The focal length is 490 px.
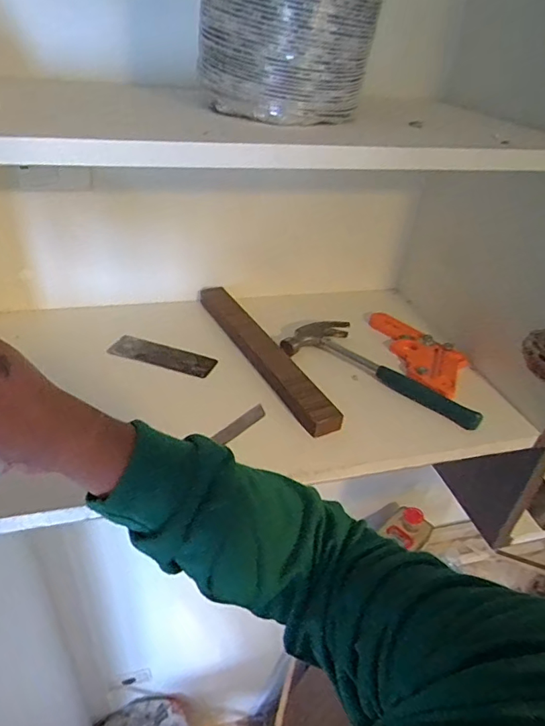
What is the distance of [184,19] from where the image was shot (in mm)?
479

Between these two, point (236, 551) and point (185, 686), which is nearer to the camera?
point (236, 551)

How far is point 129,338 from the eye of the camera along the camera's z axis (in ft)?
2.077

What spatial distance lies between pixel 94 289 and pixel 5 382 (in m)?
0.475

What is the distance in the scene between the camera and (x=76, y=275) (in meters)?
0.696

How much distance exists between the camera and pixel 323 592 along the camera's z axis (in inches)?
13.43

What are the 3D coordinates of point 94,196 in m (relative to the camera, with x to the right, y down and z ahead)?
(-0.223, -0.209, 0.620)

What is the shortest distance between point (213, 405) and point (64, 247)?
312 mm

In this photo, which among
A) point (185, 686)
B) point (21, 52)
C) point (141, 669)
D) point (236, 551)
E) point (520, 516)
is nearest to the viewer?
point (236, 551)

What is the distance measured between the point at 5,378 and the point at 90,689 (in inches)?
56.24

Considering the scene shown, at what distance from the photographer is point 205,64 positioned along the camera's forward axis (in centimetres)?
42.4

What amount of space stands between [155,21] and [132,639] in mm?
1456

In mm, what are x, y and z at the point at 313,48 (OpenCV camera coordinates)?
(32, -245, 385)

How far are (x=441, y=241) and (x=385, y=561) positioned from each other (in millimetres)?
488

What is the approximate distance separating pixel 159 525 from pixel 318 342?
0.345 metres

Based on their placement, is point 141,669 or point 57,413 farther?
point 141,669

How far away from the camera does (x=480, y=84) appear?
1.689 feet

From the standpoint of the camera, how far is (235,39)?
0.389m

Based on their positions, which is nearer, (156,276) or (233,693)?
(156,276)

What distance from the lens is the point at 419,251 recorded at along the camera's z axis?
2.587 feet

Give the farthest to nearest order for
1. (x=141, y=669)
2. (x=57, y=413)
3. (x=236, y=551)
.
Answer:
(x=141, y=669) > (x=236, y=551) > (x=57, y=413)

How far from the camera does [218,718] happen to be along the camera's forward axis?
5.501 feet

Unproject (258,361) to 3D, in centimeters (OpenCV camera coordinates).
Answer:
(-1.8, -0.1, 60.0)
